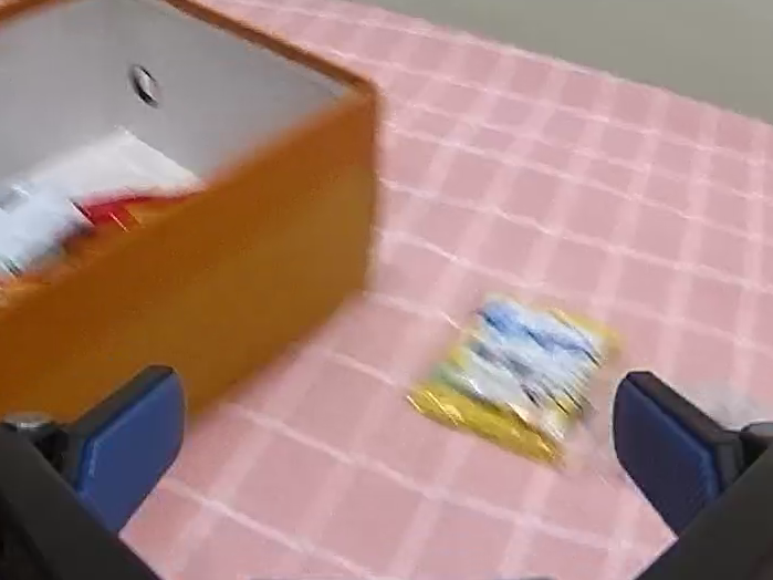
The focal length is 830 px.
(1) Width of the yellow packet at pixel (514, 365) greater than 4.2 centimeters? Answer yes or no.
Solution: Yes.
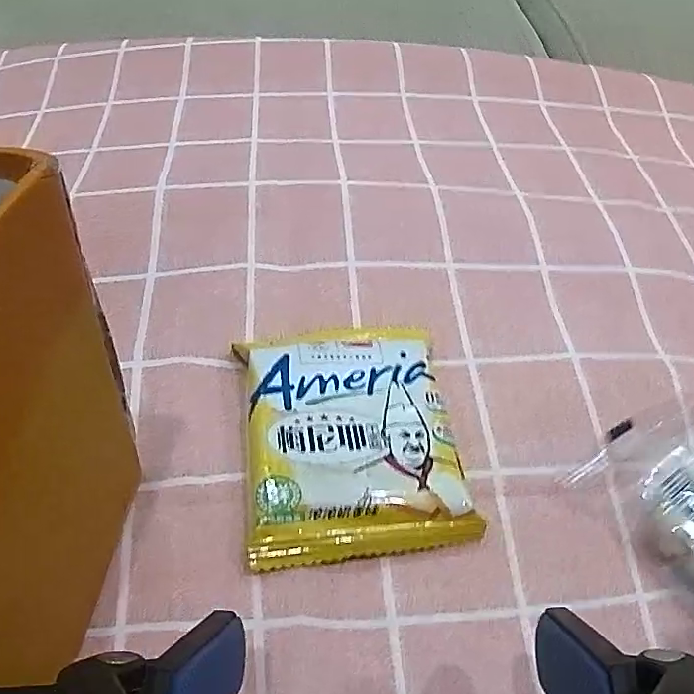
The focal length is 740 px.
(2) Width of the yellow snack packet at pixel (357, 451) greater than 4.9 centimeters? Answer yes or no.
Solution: Yes.
